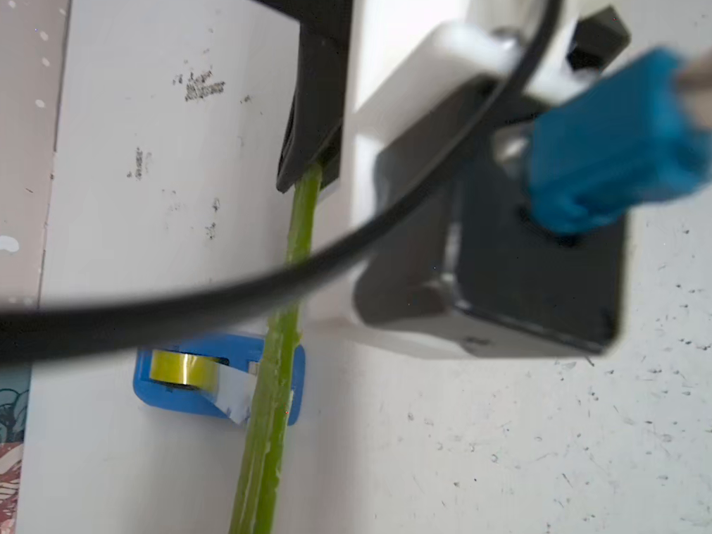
Estimate how far from the lens the surface at (689, 308) is. Use centimetres. approximately 24.2 centimeters
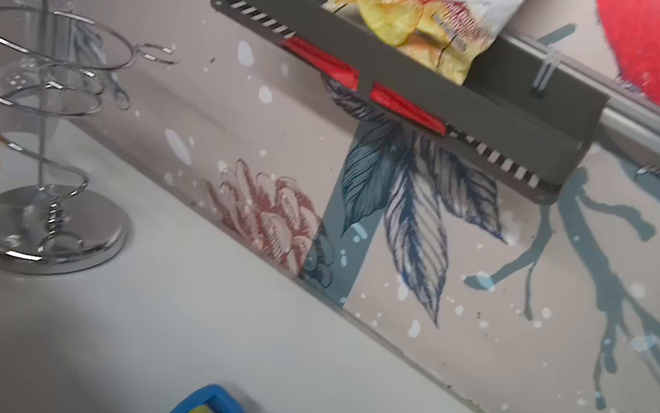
Estimate how far from the lens the surface at (153, 312) is. Use centimetres. approximately 54.9 centimeters
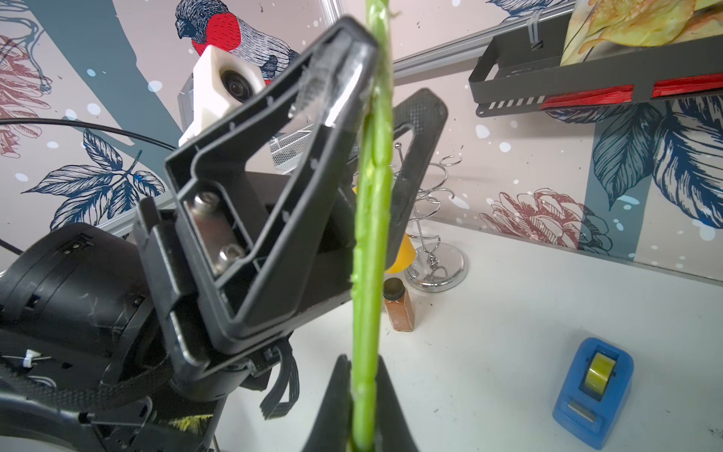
Estimate how far from the lens the tape dispenser at (594, 388) is. Use centimetres. approximately 32.7 centimeters
